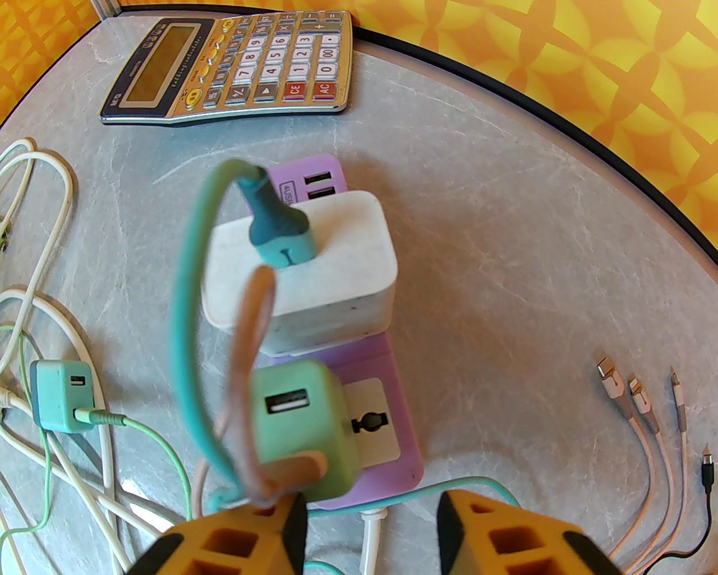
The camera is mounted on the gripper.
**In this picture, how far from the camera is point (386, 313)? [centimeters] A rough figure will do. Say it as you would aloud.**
eleven centimetres

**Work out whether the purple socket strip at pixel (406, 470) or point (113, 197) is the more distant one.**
point (113, 197)

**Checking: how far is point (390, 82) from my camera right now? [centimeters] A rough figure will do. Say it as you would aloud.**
twenty-three centimetres

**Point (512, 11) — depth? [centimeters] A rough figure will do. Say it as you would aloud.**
seventeen centimetres

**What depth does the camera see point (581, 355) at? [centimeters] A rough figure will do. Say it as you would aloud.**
eighteen centimetres

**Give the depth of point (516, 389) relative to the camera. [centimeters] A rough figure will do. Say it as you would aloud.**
seventeen centimetres

